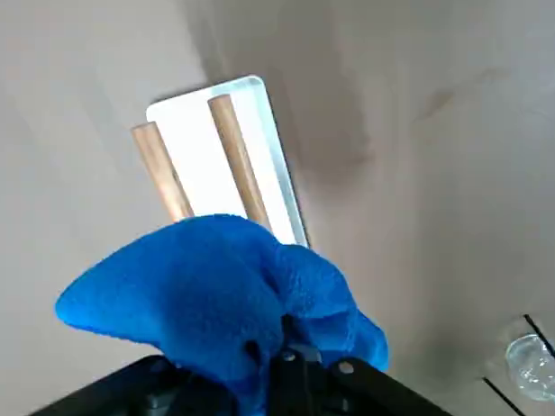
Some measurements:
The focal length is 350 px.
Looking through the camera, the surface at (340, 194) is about 35.4 centimeters away.
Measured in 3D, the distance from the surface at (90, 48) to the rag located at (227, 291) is 27.1 centimeters.
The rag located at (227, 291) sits 11.6 centimeters from the camera.
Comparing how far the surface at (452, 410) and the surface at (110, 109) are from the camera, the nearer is the surface at (110, 109).
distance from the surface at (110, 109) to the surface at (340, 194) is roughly 22.7 centimeters
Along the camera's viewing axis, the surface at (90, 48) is 28.8 centimeters out.
